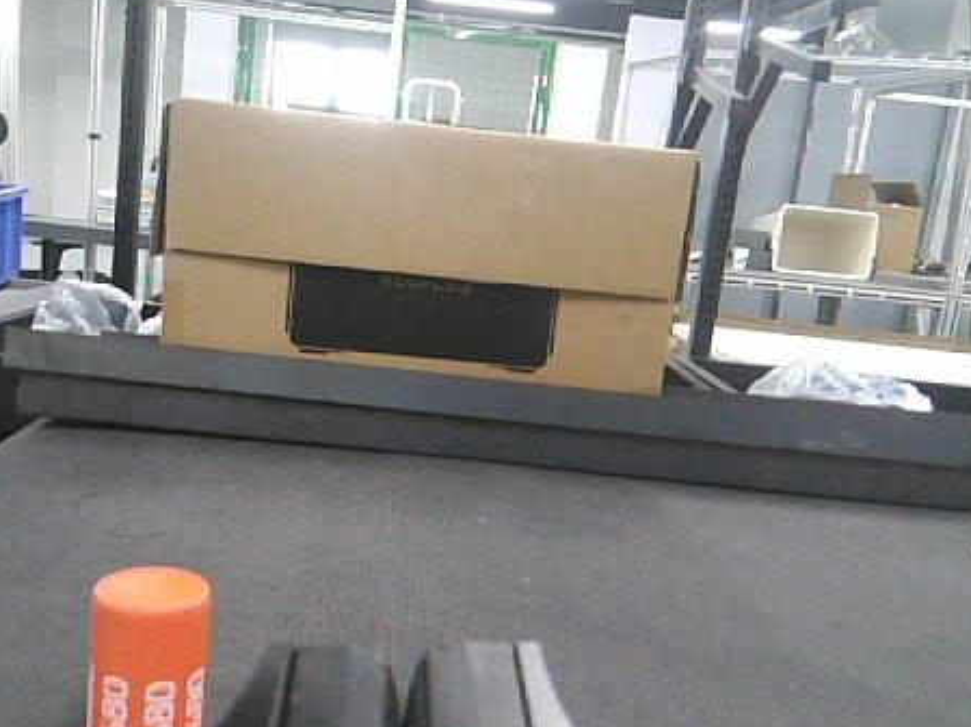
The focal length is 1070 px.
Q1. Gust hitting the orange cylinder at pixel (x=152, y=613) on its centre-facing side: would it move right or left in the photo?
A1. left

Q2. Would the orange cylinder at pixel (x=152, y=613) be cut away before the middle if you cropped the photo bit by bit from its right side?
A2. no

